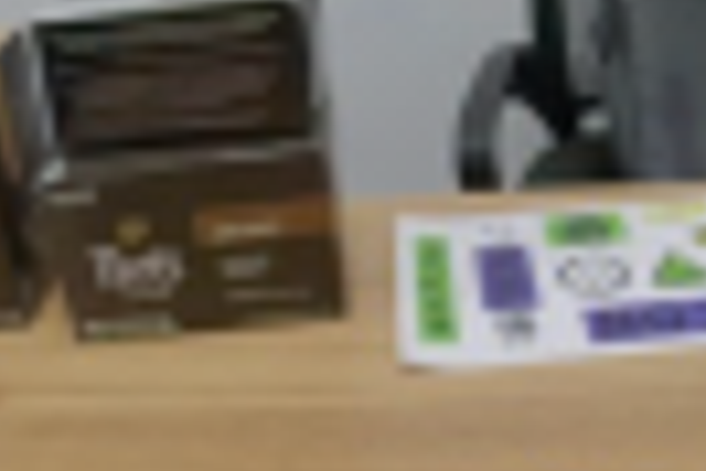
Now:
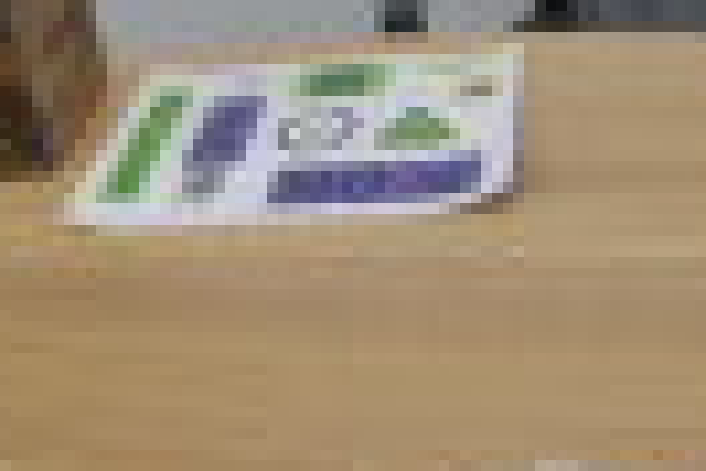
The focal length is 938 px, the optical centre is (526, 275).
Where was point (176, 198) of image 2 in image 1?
[499, 338]
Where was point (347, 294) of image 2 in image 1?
out of view
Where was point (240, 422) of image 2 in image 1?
out of view
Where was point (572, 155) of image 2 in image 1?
out of view
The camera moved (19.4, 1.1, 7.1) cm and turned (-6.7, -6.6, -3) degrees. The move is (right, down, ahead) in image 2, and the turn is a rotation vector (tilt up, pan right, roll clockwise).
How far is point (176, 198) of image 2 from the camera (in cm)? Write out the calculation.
Same point in image 1: (499, 338)
Lens distortion: too large to triangulate
Estimated depth ≈ 39.1 cm
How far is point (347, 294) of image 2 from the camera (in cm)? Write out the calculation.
Same point in image 1: out of view, so can't triangulate
Estimated depth ≈ 34.1 cm
